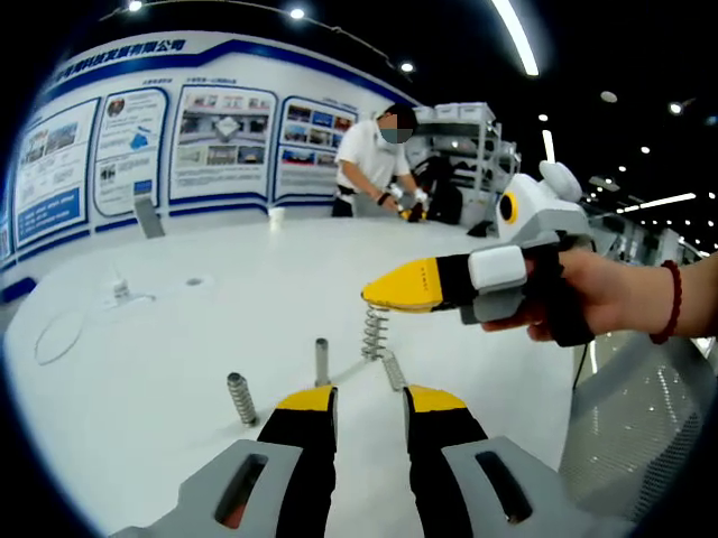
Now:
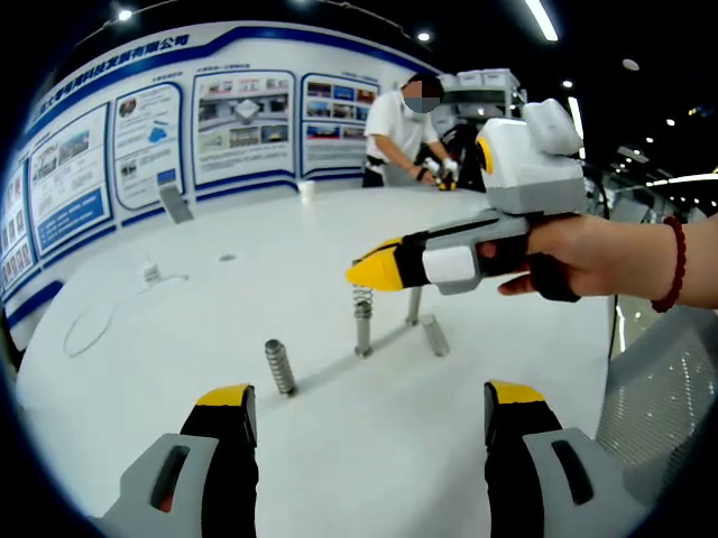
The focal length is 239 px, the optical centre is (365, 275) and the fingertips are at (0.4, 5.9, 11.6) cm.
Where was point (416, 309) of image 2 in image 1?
[375, 345]
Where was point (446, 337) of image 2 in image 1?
[403, 373]
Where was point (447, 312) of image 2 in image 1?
[403, 348]
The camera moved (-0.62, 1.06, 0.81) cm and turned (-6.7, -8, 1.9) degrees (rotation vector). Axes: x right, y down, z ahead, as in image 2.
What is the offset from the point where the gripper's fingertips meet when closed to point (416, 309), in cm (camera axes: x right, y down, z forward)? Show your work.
Match in image 1: (375, 345)
Lens distortion: small
With the camera's turn undone = (375, 345) rotated by (6.7, 8, -1.9) degrees = (410, 315)
Parallax in x = 410 - 416 = -6 px, too small to triangulate
Depth by eye ≈ 25.8 cm
Right of the camera ≈ 5.7 cm
Down from the camera ≈ 3.9 cm
Offset = (right, down, depth) - fingertips = (5.7, 3.9, 25.8) - (0.4, 5.9, 11.6) = (5.3, -2.0, 14.2) cm
Would closing now pinch that exact spot? no
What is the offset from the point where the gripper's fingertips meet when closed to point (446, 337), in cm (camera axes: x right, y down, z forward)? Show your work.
Match in image 1: (403, 373)
Lens distortion: small
With the camera's turn undone = (403, 373) rotated by (6.7, 8, -1.9) degrees = (439, 342)
Parallax in x = 439 - 446 = -7 px, too small to triangulate
Depth by eye ≈ 24.6 cm
Right of the camera ≈ 8.9 cm
Down from the camera ≈ 6.9 cm
Offset = (right, down, depth) - fingertips = (8.9, 6.9, 24.6) - (0.4, 5.9, 11.6) = (8.5, 1.0, 13.0) cm
Would closing now pinch that exact spot? no
